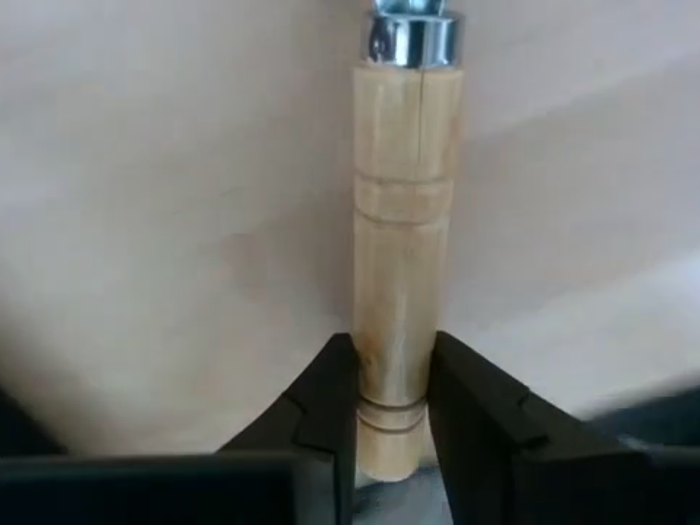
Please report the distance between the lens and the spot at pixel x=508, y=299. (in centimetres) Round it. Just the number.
12
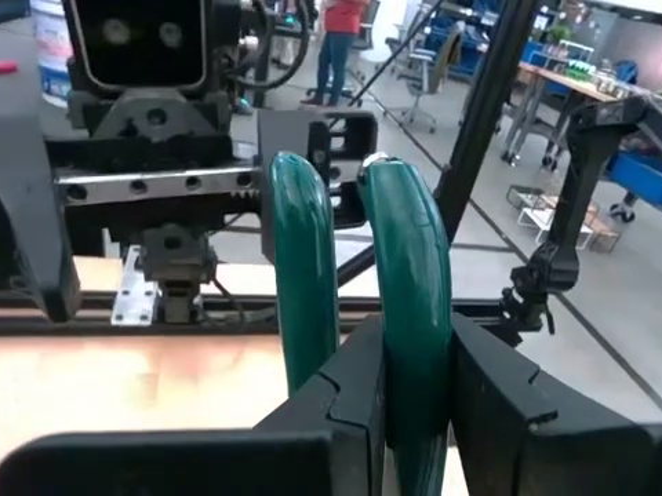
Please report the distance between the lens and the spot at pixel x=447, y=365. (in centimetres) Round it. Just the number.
9
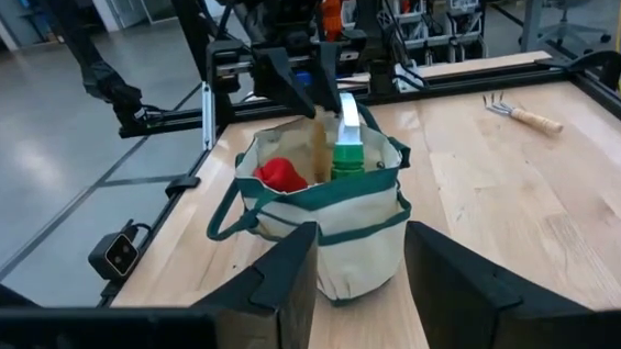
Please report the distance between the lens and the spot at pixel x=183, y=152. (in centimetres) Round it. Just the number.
278
